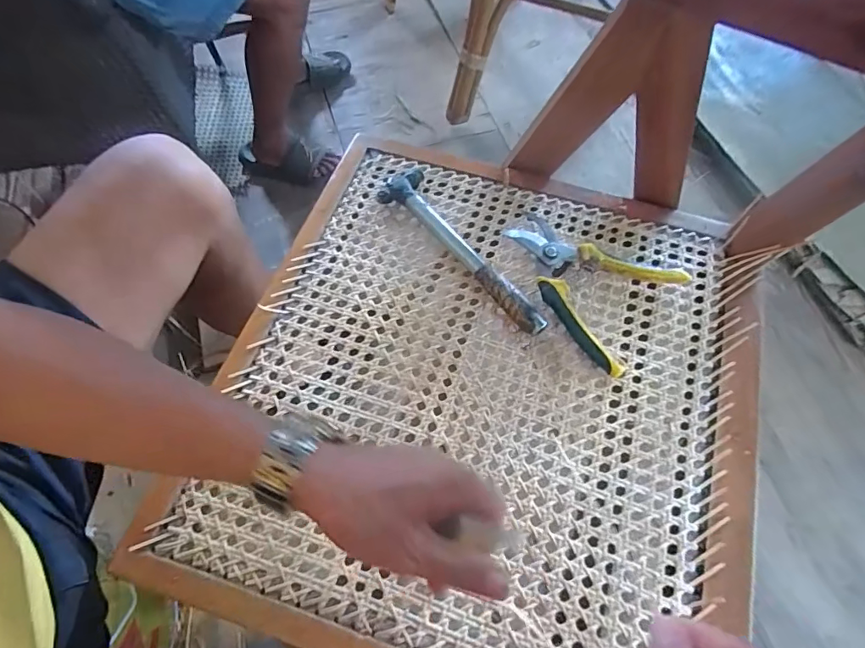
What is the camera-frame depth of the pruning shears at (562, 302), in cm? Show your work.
Opposite edges: (503, 231), (690, 281)
Physical size parallel to the image plane ≈ 19.3 cm
Size in the image = sqrt((690 - 503)^2 + (281 - 231)^2) = 194 px
Focal length ≈ 480 px
Distance from the camera = focal length * physical size / size in the image = 480 * 19.3 / 194 = 47.8 cm
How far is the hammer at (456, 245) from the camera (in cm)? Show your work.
Opposite edges: (387, 179), (547, 324)
Physical size parallel to the image plane ≈ 22.2 cm
Size in the image = sqrt((547 - 387)^2 + (324 - 179)^2) = 216 px
Distance from the camera = focal length * physical size / size in the image = 480 * 22.2 / 216 = 49.3 cm
